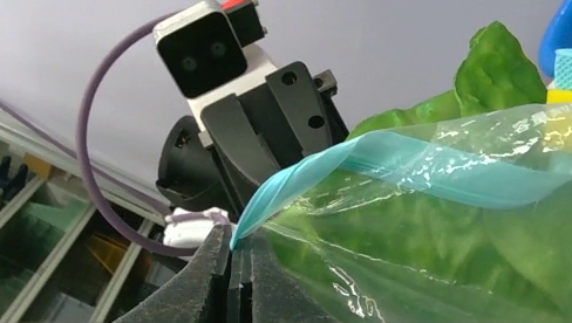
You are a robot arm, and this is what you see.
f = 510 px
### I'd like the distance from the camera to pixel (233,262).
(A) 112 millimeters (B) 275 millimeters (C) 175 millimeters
(A)

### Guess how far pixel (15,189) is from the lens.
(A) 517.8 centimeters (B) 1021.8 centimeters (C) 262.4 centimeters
(C)

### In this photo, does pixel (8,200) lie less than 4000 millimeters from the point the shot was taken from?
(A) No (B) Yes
(B)

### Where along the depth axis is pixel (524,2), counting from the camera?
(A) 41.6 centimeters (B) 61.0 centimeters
(B)

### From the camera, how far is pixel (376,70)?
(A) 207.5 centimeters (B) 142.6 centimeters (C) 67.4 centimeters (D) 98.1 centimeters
(C)

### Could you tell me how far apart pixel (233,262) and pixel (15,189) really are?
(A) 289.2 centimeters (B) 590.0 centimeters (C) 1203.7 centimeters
(A)

